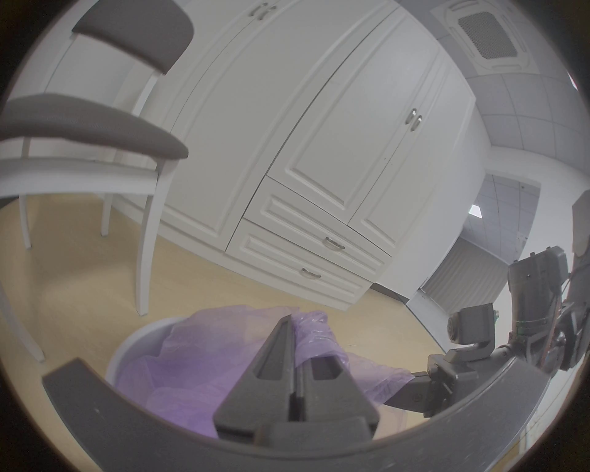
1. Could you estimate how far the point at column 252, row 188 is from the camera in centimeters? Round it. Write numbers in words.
Fifty-six centimetres.
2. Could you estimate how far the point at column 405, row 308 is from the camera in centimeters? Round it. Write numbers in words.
One hundred seventy-nine centimetres.
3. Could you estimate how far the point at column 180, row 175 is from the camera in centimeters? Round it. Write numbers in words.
Forty-nine centimetres.
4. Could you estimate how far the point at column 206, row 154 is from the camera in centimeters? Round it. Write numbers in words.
Forty-eight centimetres.
